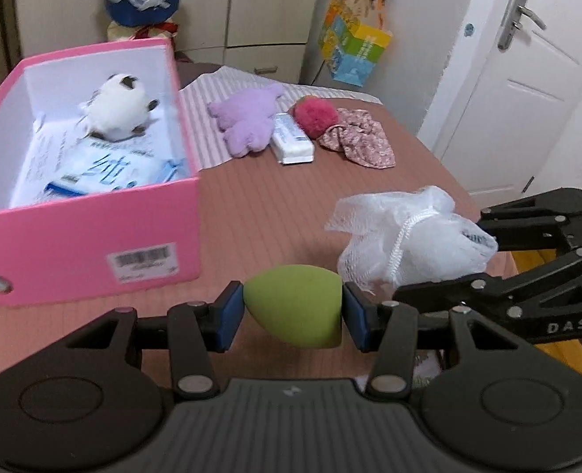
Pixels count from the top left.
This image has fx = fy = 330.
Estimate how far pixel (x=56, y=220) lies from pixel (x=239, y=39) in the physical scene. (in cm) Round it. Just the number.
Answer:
107
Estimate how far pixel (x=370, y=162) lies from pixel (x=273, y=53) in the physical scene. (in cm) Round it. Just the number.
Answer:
93
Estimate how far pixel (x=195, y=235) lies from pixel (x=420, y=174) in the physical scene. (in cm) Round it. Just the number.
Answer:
33
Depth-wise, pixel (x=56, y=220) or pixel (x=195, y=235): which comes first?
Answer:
pixel (x=56, y=220)
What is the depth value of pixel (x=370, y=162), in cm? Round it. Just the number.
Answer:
40
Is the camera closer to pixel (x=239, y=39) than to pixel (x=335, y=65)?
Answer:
No.
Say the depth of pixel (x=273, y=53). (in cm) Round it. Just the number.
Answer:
110
